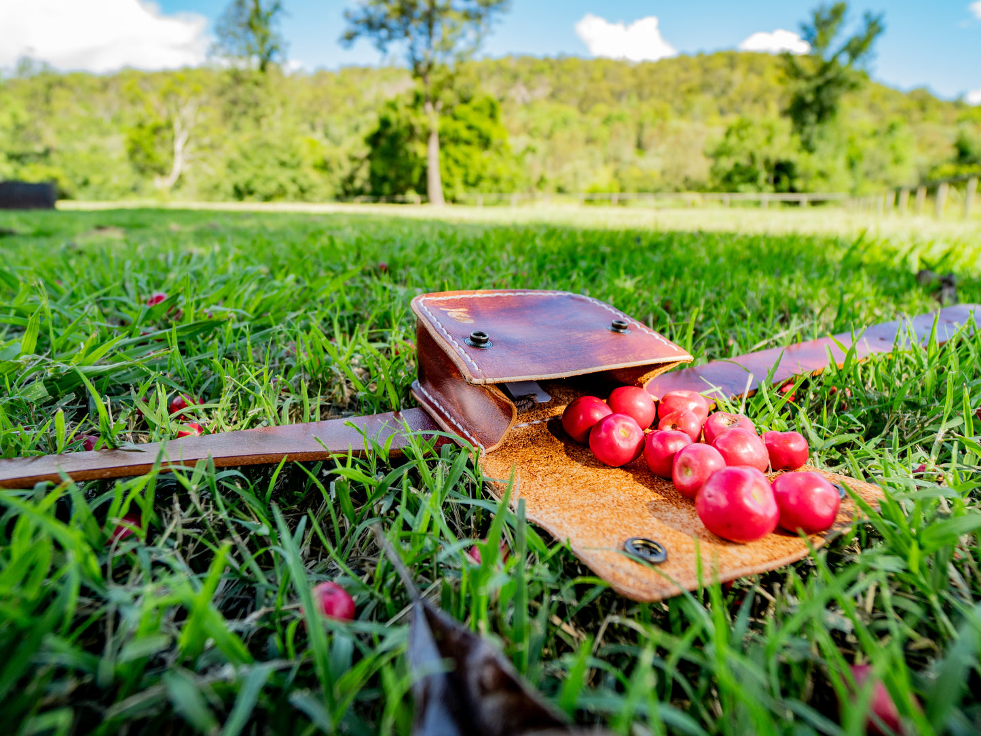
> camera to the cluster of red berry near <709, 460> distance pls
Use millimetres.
approx. 176 millimetres
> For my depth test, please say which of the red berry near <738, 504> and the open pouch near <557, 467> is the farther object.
the open pouch
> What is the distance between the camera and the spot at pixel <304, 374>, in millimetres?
approx. 263 millimetres
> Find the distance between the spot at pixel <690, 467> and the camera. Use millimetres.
approx. 177 millimetres
